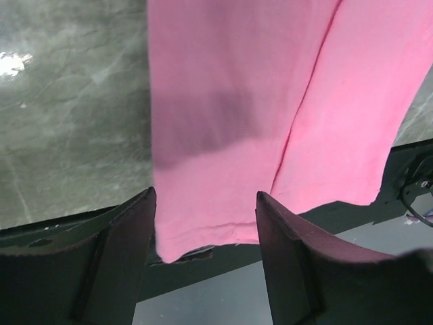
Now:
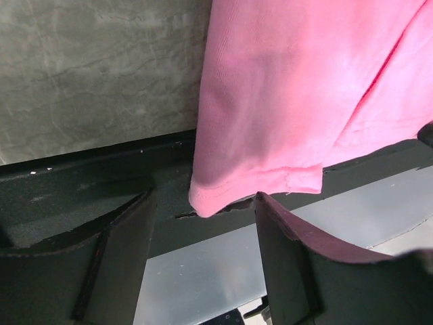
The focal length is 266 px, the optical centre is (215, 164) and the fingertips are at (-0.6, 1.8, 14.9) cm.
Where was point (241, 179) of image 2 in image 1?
[194, 232]
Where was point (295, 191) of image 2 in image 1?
[243, 242]
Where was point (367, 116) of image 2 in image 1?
[287, 183]
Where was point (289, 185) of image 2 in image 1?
[237, 237]
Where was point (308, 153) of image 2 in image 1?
[247, 211]
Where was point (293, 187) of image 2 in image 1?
[241, 239]
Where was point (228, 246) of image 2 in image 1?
[202, 297]
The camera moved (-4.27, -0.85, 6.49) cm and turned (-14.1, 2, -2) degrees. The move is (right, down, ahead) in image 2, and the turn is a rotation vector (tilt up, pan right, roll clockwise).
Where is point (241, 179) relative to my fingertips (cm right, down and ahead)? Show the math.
In image 1: (194, 232)
Lens distortion: small
With the camera's turn undone = (194, 232) rotated by (14.1, -2, 2) degrees = (184, 164)
Parallax in x = 184 - 241 = -57 px
Pixels from centre = 184 - 215 = -31 px
Depth = (focal length · move right - pixels from centre · move ahead) / parallax = (266 · (-4.27) - (-31) · 6.49) / (-57) = (-1135.82 - (-201.19)) / (-57) = -934.63 / (-57) = 16.4 cm
Right of the camera = (x - centre x) · depth / focal length = (241 - 215) · 16.4 / 266 = 1.6 cm
Down from the camera = (y - centre y) · depth / focal length = (179 - 164) · 16.4 / 266 = 0.9 cm
Offset = (right, down, depth) - fingertips = (1.6, 0.9, 16.4) - (-0.6, 1.8, 14.9) = (2.2, -0.9, 1.5) cm
Between the fingers? no
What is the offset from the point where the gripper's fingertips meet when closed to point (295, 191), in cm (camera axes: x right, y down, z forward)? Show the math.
In image 1: (243, 242)
Lens distortion: small
With the camera's turn undone = (243, 242) rotated by (14.1, -2, 2) degrees = (231, 175)
Parallax in x = 231 - 295 = -64 px
Pixels from centre = 231 - 215 = 16 px
Depth = (focal length · move right - pixels from centre · move ahead) / parallax = (266 · (-4.27) - 16 · 6.49) / (-64) = (-1135.82 - 103.84) / (-64) = -1239.66 / (-64) = 19.4 cm
Right of the camera = (x - centre x) · depth / focal length = (295 - 215) · 19.4 / 266 = 5.8 cm
Down from the camera = (y - centre y) · depth / focal length = (191 - 164) · 19.4 / 266 = 2.0 cm
Offset = (right, down, depth) - fingertips = (5.8, 2.0, 19.4) - (-0.6, 1.8, 14.9) = (6.4, 0.2, 4.5) cm
Between the fingers? no
